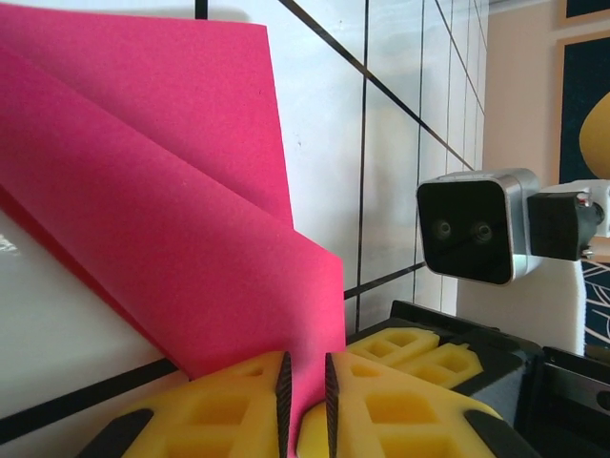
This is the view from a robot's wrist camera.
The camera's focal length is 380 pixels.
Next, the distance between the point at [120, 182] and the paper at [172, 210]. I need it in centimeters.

They're about 1.0 centimeters apart.

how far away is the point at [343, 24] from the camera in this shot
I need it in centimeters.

Maybe 15.0 centimeters.

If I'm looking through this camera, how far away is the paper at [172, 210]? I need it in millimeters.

Its depth is about 70 millimeters.

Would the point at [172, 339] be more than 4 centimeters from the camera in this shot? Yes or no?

Yes

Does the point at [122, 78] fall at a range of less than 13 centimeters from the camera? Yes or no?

Yes

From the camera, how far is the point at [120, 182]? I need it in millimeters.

About 63 millimeters.

